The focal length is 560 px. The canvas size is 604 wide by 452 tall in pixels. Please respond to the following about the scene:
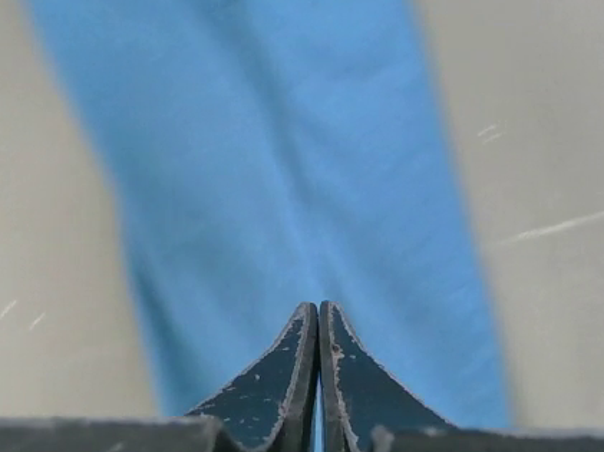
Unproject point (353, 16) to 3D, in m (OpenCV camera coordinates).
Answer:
(0.029, -0.116, 0.311)

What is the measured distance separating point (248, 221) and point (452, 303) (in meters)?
0.12

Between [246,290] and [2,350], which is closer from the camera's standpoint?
[246,290]

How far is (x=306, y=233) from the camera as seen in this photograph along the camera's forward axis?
319 millimetres

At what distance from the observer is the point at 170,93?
0.33 m

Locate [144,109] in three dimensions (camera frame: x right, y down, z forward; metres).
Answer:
(-0.092, -0.068, 0.333)

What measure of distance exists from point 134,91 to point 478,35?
19.8 cm

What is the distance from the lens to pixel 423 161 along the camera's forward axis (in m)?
0.31

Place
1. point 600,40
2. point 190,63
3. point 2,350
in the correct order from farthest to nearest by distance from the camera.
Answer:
point 2,350 > point 190,63 > point 600,40

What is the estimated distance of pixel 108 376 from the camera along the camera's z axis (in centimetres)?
34.7

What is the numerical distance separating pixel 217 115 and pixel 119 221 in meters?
0.09

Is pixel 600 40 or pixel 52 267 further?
pixel 52 267

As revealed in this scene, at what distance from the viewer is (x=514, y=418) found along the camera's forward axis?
0.988 feet

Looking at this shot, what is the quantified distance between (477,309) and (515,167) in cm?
8.0

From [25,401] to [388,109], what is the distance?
0.940 feet

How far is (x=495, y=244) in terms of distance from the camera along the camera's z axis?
30.1 cm

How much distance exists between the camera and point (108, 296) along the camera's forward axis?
346 millimetres

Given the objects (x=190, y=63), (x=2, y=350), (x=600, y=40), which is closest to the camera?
(x=600, y=40)

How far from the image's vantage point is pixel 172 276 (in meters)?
0.33

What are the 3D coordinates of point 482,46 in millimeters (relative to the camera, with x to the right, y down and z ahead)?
(98, -97, 300)

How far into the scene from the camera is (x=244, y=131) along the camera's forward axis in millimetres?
322
